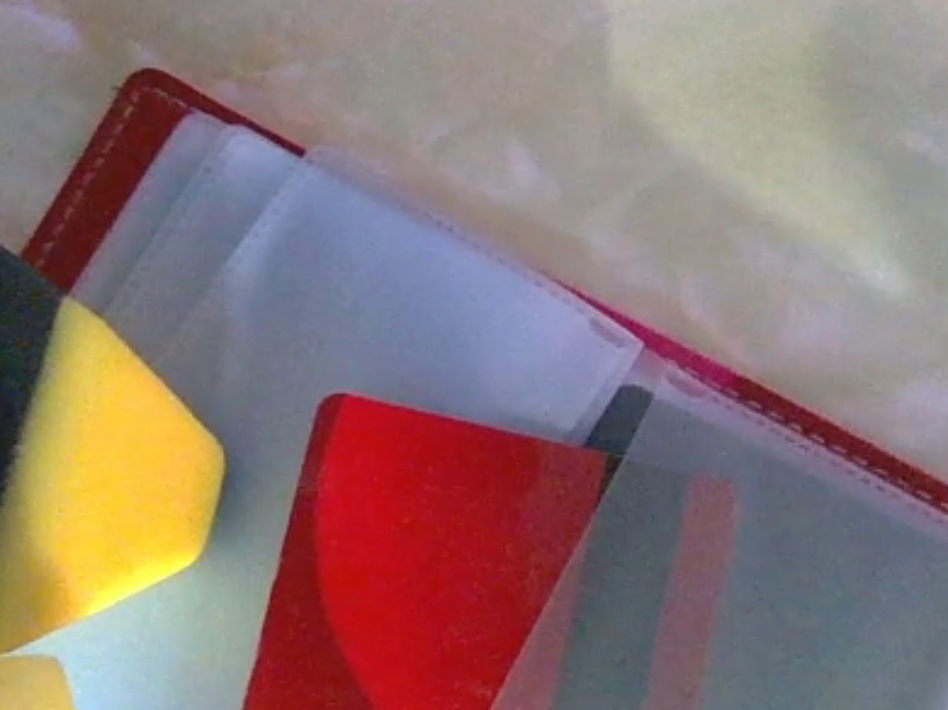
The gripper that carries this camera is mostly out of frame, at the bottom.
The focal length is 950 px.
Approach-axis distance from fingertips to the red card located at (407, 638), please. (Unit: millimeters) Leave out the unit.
21
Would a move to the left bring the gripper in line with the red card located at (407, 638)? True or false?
true
